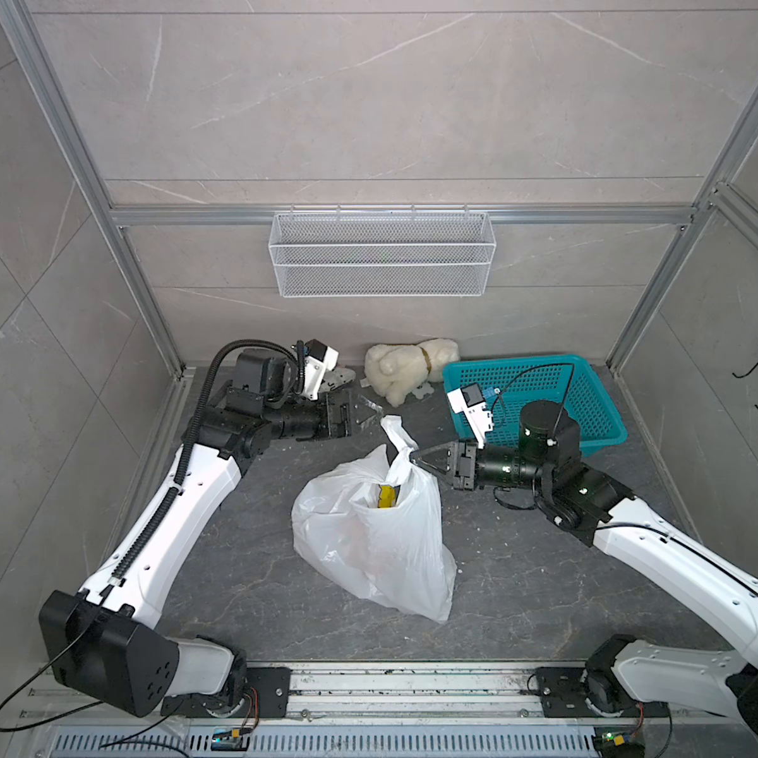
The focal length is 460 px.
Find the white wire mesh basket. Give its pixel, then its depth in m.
(402, 261), 0.957 m
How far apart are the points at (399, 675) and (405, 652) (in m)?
0.04
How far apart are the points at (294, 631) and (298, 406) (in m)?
0.44
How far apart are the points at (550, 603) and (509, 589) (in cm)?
7.5
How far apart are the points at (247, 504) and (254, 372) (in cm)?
49.2
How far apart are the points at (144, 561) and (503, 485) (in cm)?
44.1
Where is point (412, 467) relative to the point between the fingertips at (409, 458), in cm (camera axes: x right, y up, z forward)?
0.5, -1.5, 0.3
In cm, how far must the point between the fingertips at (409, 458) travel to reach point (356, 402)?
11.8
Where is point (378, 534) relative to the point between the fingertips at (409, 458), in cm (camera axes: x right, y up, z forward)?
-4.6, -12.1, 2.8
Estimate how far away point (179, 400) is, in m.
1.19
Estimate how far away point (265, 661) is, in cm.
78.9
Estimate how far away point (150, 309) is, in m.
1.09
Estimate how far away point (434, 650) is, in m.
0.79
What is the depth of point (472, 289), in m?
0.97
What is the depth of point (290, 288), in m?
0.98
